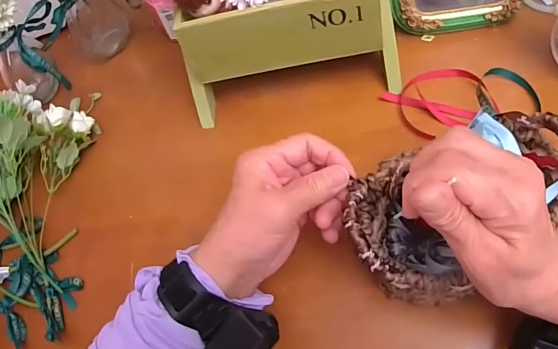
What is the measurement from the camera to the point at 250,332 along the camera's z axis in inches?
10.45

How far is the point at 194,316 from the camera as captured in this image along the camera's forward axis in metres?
0.286

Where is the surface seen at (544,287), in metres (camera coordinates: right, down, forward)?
(0.144, 0.071, 0.204)

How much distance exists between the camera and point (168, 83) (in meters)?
0.518

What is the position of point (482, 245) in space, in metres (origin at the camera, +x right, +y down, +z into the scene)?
(0.100, 0.039, 0.198)

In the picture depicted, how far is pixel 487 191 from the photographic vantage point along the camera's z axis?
195 mm

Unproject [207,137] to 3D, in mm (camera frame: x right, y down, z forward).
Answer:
(-78, -38, 460)

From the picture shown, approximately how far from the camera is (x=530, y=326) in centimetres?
25.8

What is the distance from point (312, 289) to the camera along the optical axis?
372 millimetres

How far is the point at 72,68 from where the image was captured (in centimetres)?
57.3

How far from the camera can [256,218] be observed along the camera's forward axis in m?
0.281

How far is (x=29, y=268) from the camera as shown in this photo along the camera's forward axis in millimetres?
424
